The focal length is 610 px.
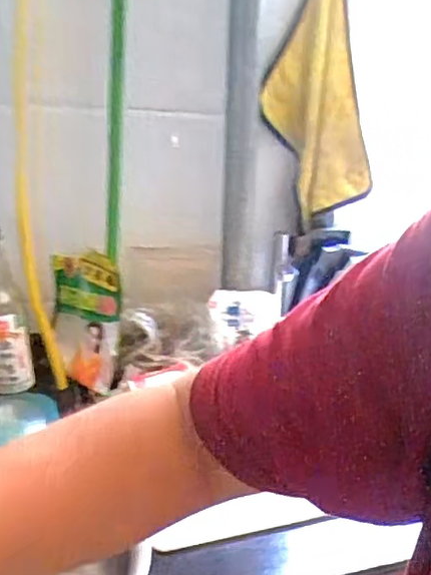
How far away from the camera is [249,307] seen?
3.426 feet

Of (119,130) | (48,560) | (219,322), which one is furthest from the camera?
(219,322)

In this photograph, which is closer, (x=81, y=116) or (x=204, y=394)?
(x=204, y=394)

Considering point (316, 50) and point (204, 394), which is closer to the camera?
point (204, 394)

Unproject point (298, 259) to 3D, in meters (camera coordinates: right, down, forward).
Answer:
(0.151, -0.046, 1.131)

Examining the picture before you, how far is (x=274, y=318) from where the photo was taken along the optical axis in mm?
1054

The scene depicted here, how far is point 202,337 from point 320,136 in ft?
1.218

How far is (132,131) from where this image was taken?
106.7 cm

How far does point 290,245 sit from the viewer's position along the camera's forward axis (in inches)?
42.68

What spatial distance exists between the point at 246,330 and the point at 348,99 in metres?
0.388

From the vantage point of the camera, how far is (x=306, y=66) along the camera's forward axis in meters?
1.001

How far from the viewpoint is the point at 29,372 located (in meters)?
0.949

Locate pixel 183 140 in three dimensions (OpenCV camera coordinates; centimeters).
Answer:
(-4.5, -23.2, 110.6)

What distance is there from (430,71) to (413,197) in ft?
0.653

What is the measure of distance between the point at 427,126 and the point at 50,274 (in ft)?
2.160

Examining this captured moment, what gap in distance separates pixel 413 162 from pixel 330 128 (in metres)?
0.172

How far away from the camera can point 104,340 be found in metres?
0.992

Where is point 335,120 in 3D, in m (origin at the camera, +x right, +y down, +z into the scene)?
(0.188, -0.248, 0.999)

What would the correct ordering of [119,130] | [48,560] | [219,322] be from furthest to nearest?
1. [219,322]
2. [119,130]
3. [48,560]

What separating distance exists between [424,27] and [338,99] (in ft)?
0.497

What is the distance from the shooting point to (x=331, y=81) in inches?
39.57

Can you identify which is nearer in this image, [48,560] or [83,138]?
[48,560]

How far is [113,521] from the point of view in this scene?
29.8cm
